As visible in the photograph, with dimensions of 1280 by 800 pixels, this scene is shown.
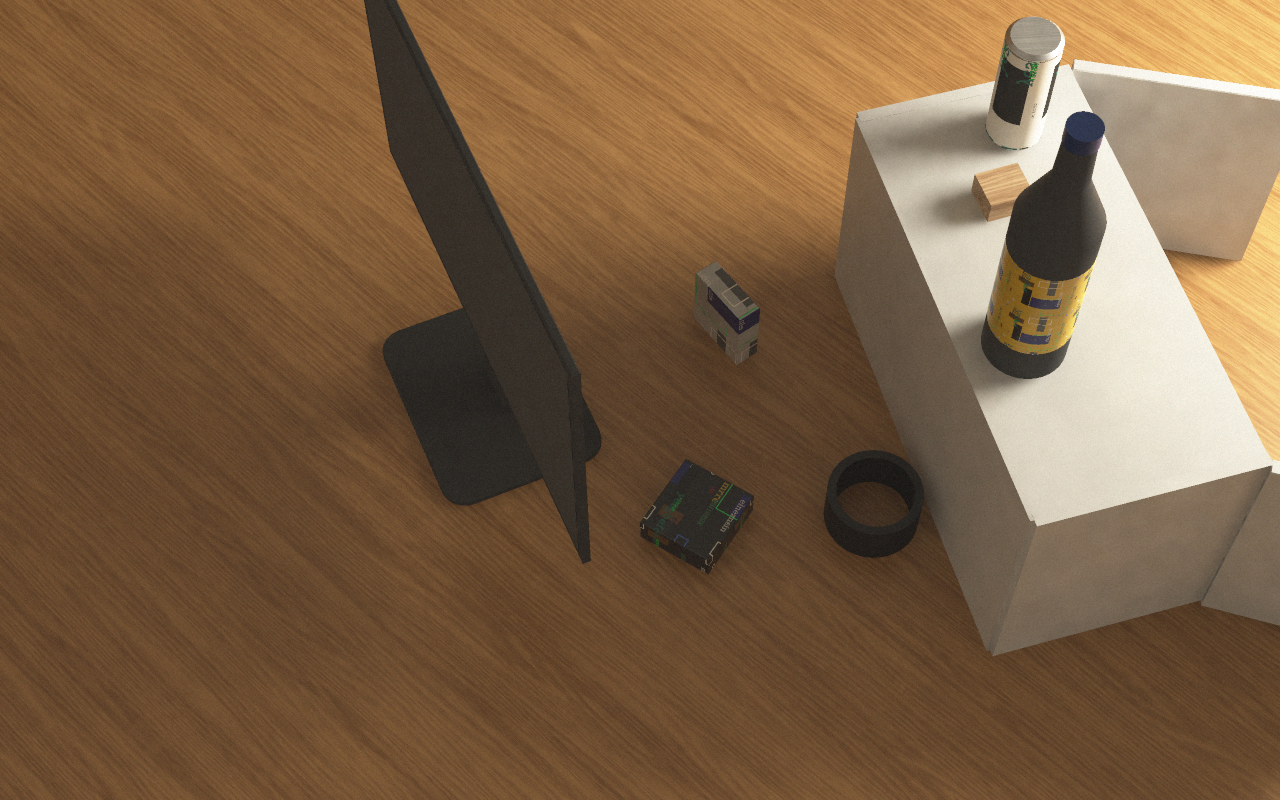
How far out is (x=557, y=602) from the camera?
1.97m

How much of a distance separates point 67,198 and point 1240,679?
131.7 centimetres

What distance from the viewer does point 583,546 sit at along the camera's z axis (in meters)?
1.85

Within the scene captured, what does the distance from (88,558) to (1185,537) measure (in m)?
1.04

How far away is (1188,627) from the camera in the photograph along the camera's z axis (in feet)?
6.42

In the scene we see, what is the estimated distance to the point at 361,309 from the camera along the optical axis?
2153 millimetres

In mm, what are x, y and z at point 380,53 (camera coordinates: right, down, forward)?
(-247, -330, 1955)

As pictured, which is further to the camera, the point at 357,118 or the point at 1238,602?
the point at 357,118

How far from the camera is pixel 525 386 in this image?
1.83m

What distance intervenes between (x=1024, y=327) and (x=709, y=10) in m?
0.79

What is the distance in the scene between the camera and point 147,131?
7.477ft

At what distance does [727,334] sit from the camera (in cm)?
209.0

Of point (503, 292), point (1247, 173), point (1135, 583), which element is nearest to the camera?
point (503, 292)

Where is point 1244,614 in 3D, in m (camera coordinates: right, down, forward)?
(0.577, 0.205, 1.957)

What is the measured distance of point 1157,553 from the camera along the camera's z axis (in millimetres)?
1844

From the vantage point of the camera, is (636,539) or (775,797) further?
(636,539)

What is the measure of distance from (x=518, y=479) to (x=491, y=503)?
1.41 inches
